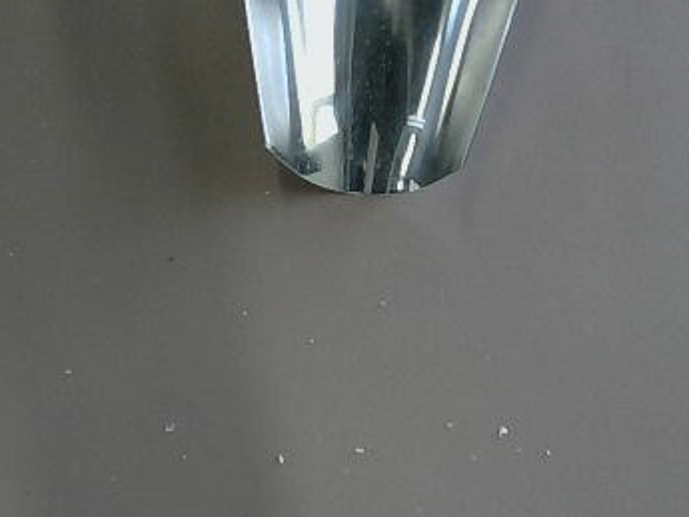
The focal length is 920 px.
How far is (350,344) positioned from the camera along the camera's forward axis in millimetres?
335

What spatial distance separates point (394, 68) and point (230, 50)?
6.3cm

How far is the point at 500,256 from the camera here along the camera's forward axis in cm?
33.2

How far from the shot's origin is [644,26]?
0.327 meters

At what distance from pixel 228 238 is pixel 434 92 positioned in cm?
9.0

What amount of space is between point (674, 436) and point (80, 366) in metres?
0.216

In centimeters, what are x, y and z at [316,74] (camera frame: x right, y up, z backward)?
(-0.9, 6.2, -31.0)

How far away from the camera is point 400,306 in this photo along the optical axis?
1.095 ft

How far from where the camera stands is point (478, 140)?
330 millimetres

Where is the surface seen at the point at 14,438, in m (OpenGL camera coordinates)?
(-0.123, -0.067, -0.340)

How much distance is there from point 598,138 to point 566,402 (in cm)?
9.4

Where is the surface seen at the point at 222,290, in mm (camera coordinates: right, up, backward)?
(-45, -12, -335)

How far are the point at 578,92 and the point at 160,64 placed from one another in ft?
0.488

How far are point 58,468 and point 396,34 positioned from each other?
199mm

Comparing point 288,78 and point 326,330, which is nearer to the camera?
point 288,78

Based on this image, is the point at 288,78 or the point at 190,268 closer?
the point at 288,78

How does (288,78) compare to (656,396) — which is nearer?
(288,78)

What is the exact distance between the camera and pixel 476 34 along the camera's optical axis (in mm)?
305

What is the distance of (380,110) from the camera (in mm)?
313

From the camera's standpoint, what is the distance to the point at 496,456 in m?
0.335

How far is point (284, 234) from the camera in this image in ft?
1.095
